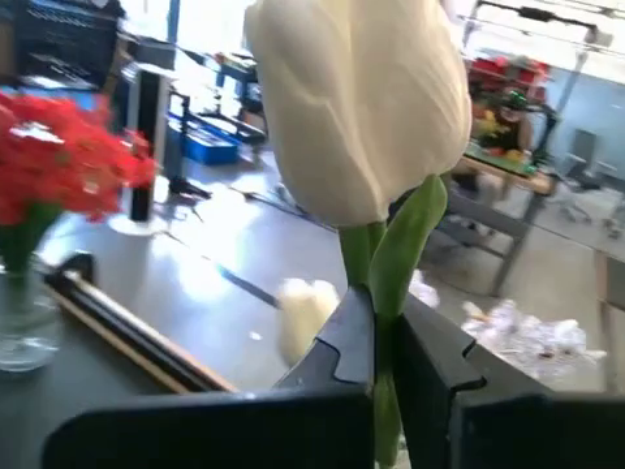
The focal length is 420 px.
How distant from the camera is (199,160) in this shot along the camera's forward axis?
4065 mm

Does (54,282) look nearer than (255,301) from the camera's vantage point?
Yes

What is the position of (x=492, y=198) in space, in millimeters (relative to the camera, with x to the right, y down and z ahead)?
(1409, -280, 3189)

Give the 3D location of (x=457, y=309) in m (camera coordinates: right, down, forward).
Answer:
(0.930, 0.478, 2.632)

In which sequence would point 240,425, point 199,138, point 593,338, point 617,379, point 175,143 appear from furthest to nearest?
point 199,138 > point 175,143 > point 593,338 > point 617,379 > point 240,425

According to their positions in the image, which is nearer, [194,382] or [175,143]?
[194,382]

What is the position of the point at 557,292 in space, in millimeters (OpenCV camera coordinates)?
(1939, 458, 3164)

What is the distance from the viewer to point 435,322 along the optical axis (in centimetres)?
8.3

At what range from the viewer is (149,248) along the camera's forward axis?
8.508 feet

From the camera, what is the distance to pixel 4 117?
0.38 m

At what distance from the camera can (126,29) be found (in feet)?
7.64

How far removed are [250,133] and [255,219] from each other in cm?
158.2

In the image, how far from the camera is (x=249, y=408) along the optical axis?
0.04 m

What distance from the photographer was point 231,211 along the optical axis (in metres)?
3.29

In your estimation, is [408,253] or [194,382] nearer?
[408,253]

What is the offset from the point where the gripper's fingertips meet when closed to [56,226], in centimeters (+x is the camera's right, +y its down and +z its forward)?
(-27.3, -2.7, 33.8)

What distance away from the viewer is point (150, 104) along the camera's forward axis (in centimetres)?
241.1

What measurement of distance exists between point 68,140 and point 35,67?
212.0cm

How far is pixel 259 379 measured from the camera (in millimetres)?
1826

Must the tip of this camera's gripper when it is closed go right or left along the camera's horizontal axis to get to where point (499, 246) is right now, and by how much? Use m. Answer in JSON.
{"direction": "right", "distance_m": 1.428}

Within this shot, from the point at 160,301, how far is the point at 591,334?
106.24 inches

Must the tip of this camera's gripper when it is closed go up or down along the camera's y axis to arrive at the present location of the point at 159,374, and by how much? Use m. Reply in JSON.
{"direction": "down", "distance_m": 0.160}

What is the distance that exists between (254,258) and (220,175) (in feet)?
4.82

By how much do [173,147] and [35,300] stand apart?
10.152ft

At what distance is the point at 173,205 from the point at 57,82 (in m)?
1.14

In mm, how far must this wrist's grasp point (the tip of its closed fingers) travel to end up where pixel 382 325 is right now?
16

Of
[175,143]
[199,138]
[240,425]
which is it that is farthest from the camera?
[199,138]
